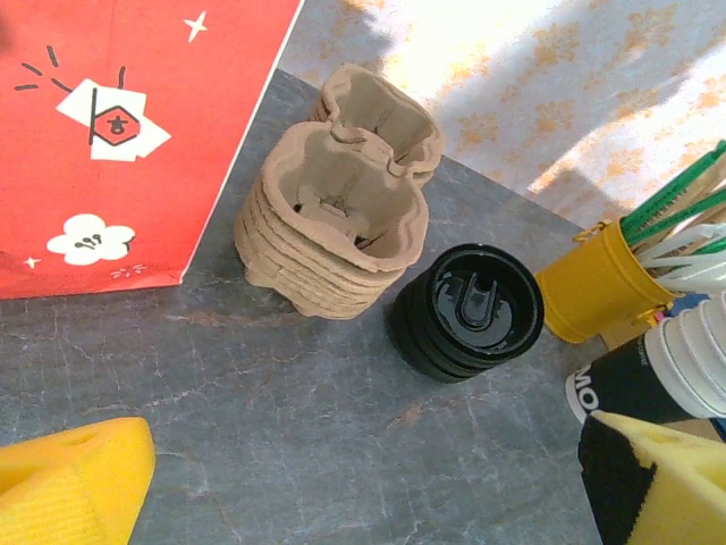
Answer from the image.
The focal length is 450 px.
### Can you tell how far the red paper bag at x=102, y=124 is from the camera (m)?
0.166 m

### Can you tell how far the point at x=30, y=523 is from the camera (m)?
0.063 m

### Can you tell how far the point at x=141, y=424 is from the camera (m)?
0.093 m

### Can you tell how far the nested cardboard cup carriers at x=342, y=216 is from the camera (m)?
0.315 m

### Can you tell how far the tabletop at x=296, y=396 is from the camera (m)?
0.294 m

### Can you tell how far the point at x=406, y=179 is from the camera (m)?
0.311 m

